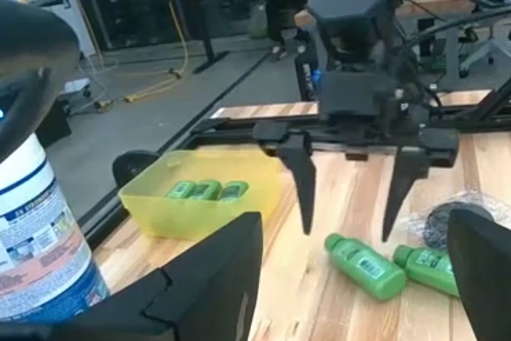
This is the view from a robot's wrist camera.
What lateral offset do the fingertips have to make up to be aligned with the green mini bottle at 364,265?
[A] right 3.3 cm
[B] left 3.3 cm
A
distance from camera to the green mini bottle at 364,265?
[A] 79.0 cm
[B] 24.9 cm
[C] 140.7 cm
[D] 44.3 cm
D
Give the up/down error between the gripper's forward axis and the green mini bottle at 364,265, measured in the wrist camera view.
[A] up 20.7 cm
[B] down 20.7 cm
B
